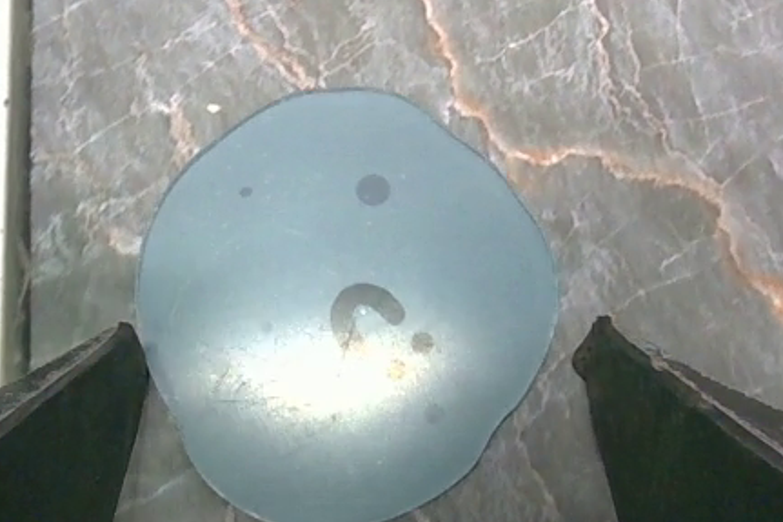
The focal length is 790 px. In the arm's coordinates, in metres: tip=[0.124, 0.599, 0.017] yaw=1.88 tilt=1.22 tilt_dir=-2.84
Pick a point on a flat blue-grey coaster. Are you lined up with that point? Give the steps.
Flat blue-grey coaster: pixel (347, 308)
Where the gripper would land if lowered straight down: (363, 345)
Gap right in the picture ≈ -0.004 m
Gap up in the picture ≈ 0.008 m
Picture right, in the arm's axes = (cos(yaw), sin(yaw)) = (cos(1.88), sin(1.88)) = (-0.304, 0.953)
Picture up, in the arm's axes = (-sin(yaw), cos(yaw)) = (-0.953, -0.304)
Move = gap right × picture right + gap up × picture up = -0.004 × (-0.304, 0.953) + 0.008 × (-0.953, -0.304) = (-0.006, -0.006) m
New position = tip + move = (0.124, 0.599) + (-0.006, -0.006) = (0.118, 0.593) m
Length of the move = √((-0.006)² + (-0.006)²) = 0.008 m
Lined up (within 0.02 m)? 0.008 < 0.02, so yes
